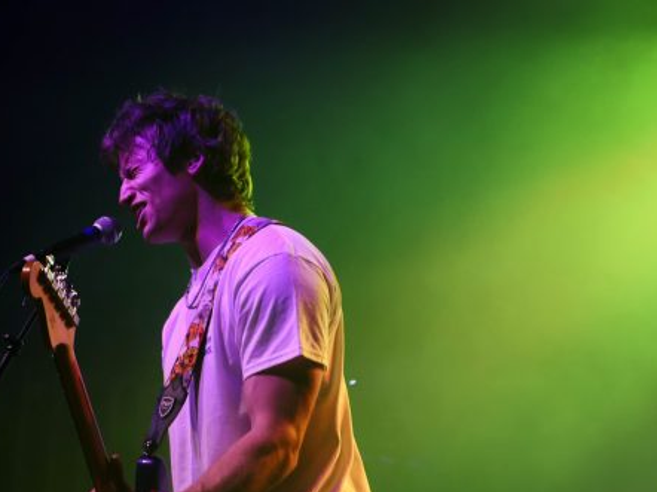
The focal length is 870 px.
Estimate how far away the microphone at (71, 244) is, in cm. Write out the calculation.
Edges: (11, 267), (121, 235)
True span across the line of sight ≈ 31.4 cm
Span in pixels = √((121 − 11)² + (267 − 235)²) = 115 px
Distance = focal length × true span ÷ span in pixels = 870 × 31.4 ÷ 115 = 237.5 cm
